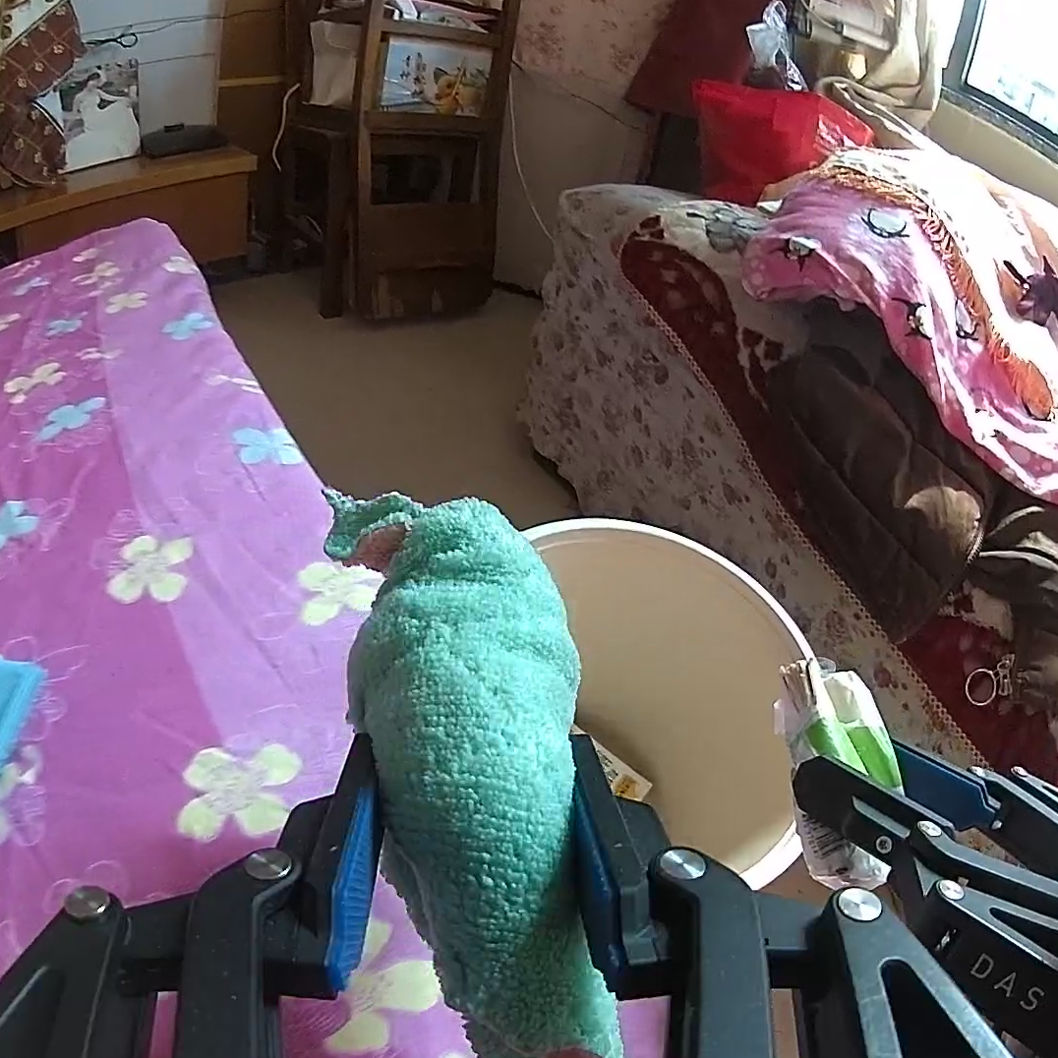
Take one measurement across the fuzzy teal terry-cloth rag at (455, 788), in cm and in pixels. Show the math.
True span ≈ 3.3 cm
Edge pixels: (381, 799), (573, 772)
Span in pixels = √((573 − 381)² + (799 − 772)²) = 194 px
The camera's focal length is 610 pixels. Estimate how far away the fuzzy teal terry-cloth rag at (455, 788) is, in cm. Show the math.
Distance from the camera = focal length × true span ÷ span in pixels = 610 × 3.3 ÷ 194 = 10.4 cm
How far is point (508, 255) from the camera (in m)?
1.390
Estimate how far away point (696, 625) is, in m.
0.436
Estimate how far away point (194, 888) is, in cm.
15.5
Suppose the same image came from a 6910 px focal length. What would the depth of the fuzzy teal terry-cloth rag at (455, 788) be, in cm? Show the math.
Distance from the camera = focal length × true span ÷ span in pixels = 6910 × 3.3 ÷ 194 = 117.5 cm
